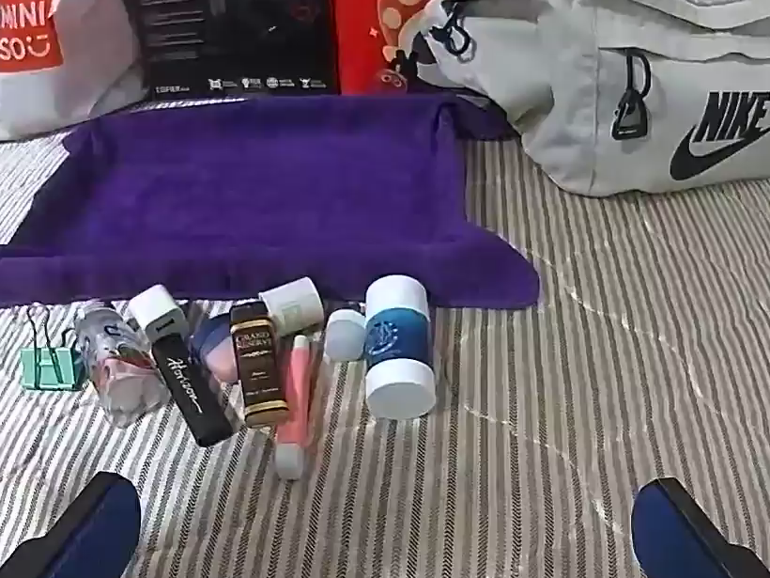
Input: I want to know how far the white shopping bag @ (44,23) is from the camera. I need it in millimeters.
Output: Close to 433 mm.
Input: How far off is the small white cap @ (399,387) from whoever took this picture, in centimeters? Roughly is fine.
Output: Roughly 29 cm.
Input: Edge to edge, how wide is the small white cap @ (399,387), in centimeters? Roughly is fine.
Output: Approximately 3 cm.
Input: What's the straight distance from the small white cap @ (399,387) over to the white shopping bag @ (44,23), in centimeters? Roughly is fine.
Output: Straight line: 48 cm.
